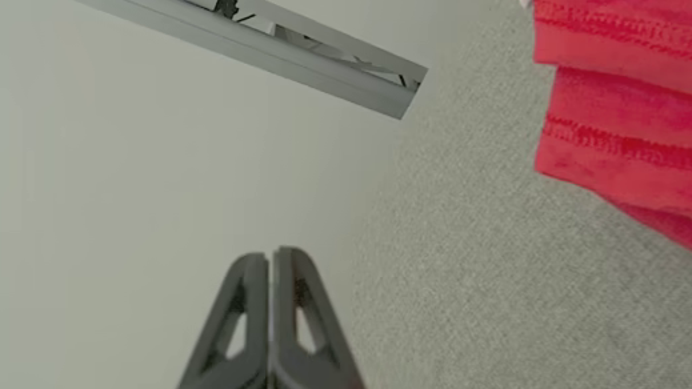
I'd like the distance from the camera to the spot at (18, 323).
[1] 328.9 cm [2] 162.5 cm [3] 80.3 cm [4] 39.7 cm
3
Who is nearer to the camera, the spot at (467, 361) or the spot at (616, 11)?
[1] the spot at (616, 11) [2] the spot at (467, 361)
1
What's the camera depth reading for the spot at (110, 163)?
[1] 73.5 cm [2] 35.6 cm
1
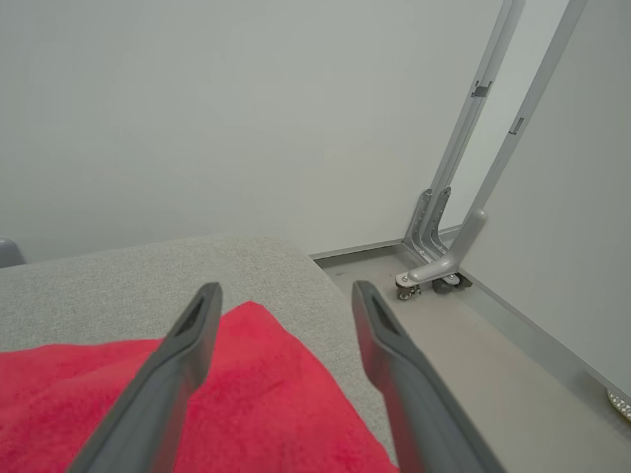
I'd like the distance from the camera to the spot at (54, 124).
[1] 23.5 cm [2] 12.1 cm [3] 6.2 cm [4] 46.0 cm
4
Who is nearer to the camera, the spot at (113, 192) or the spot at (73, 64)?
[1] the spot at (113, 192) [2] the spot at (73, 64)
2
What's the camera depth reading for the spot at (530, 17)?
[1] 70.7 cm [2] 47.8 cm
1
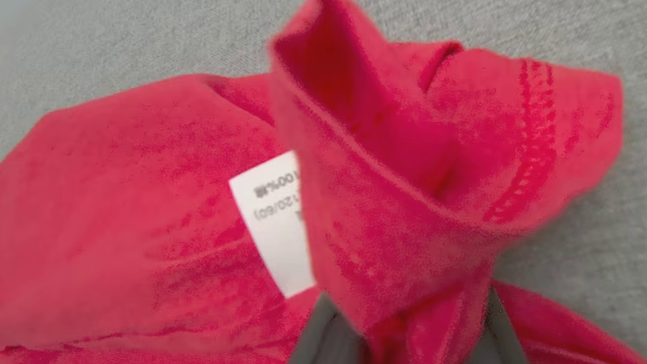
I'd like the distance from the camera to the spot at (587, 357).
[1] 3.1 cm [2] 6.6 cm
2
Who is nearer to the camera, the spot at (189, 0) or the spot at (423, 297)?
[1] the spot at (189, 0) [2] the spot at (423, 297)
2
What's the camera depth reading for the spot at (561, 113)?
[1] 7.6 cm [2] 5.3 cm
1
